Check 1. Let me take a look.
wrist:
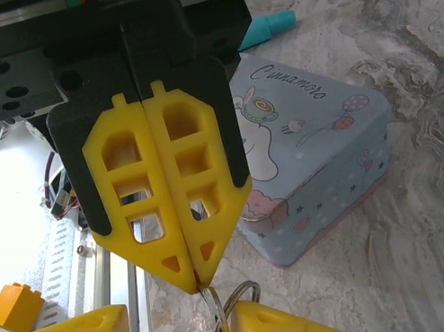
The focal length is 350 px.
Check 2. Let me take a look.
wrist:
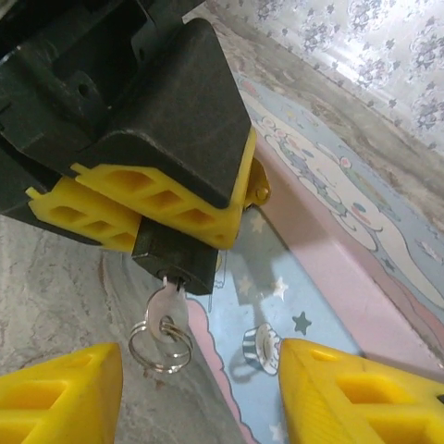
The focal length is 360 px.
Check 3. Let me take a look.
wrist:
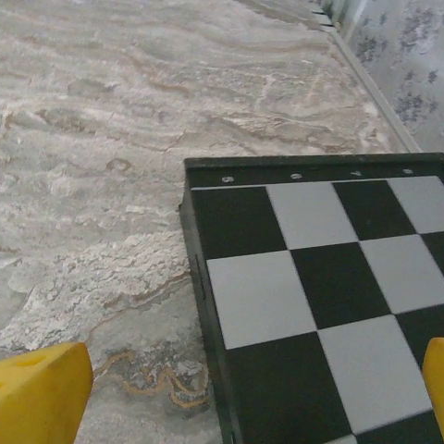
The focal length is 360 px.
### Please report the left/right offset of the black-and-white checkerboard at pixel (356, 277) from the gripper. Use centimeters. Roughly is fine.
right: 5

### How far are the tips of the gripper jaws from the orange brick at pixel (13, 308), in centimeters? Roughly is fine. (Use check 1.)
30

